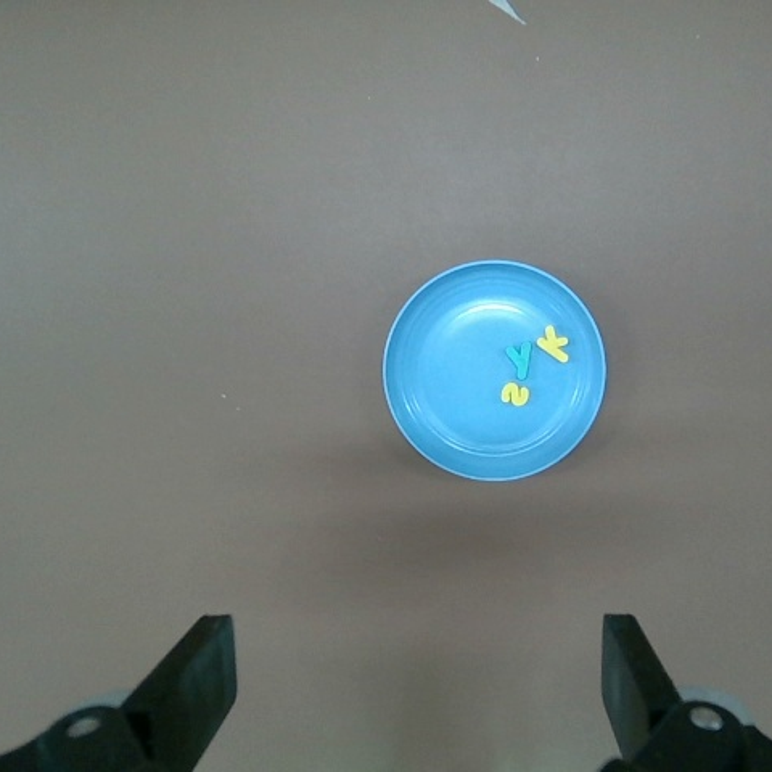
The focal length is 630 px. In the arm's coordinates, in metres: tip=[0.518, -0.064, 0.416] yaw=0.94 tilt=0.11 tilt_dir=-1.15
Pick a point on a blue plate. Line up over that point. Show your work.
Blue plate: at (484, 398)
Where the gripper would land: (474, 376)
Error right in the picture ≈ 0.009 m
Error up in the picture ≈ -0.021 m
Picture right, in the arm's axes = (cos(yaw), sin(yaw)) = (cos(0.94), sin(0.94)) = (0.590, 0.808)
Picture up, in the arm's axes = (-sin(yaw), cos(yaw)) = (-0.808, 0.590)
Move = error right * picture right + error up * picture up = 0.009 * (0.590, 0.808) + (-0.021) * (-0.808, 0.590) = (0.022, -0.005) m
New position = tip + move = (0.518, -0.064) + (0.022, -0.005) = (0.540, -0.069) m
Distance to move = sqrt(0.022^2 + (-0.005)^2) = 0.023 m
Lined up before moving (within 0.02 m)? 0.023 >= 0.02, so no
